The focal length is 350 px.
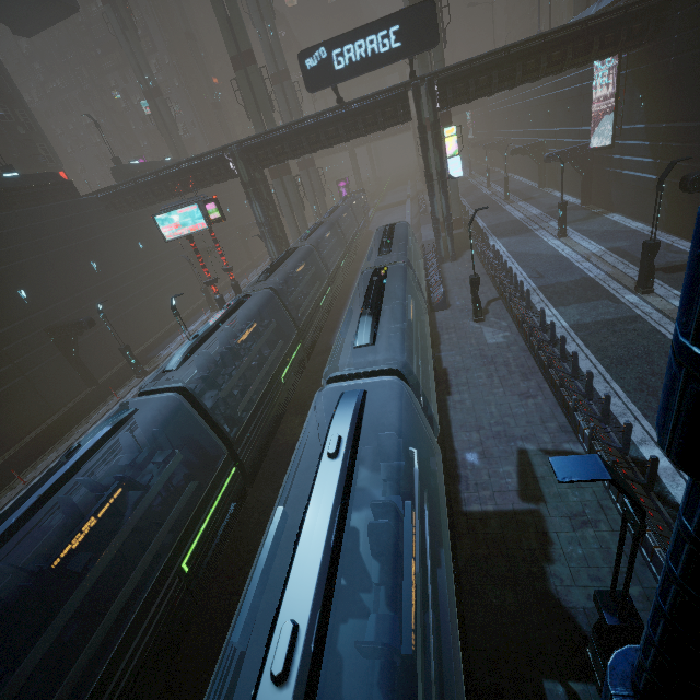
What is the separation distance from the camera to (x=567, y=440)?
10945 millimetres

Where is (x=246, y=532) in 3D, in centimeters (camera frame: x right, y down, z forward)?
(-370, 652, 1253)

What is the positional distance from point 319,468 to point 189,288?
37404 mm

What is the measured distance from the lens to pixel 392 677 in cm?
465

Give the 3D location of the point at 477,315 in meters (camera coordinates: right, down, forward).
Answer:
(6.68, -1.81, 18.34)

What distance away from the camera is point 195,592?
9.60 m

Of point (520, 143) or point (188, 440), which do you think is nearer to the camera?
point (188, 440)

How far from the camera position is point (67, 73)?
196 ft

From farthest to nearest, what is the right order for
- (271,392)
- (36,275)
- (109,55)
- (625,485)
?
(109,55) > (36,275) > (271,392) > (625,485)

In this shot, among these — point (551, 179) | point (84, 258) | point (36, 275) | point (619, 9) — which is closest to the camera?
point (619, 9)

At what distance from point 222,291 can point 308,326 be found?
75.8ft

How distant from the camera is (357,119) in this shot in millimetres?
23250

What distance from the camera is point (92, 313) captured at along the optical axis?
1046 inches

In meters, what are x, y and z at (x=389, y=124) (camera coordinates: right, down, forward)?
(2.69, -15.21, 23.56)

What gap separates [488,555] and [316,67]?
24.9 metres

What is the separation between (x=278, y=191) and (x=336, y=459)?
3603cm

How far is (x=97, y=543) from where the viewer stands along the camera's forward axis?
8.40 m

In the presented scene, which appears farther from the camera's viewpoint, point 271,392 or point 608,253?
point 608,253

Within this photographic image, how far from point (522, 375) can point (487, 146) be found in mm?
54003

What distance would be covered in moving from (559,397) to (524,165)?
48.2 m

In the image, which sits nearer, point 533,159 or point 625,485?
point 625,485

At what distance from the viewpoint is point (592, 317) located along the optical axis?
16.2m

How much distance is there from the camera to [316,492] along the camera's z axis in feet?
17.0
